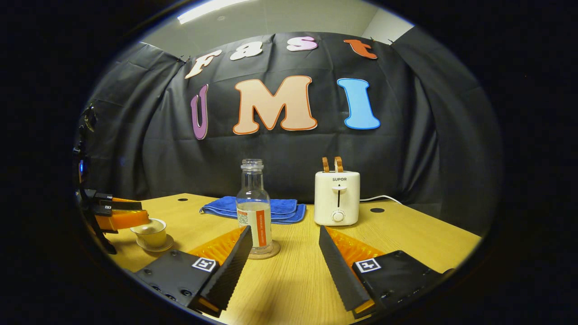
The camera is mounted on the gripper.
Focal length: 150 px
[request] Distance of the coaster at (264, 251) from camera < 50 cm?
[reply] Yes.
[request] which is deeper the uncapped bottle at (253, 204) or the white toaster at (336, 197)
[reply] The white toaster, by depth.
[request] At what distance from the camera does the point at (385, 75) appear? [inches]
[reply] 19.1 in.
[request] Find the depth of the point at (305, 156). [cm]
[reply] About 58.4 cm.
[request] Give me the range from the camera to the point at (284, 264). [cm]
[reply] It's roughly 19.7 cm from the lens.
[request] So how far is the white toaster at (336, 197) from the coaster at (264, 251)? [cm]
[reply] It's about 22.1 cm.
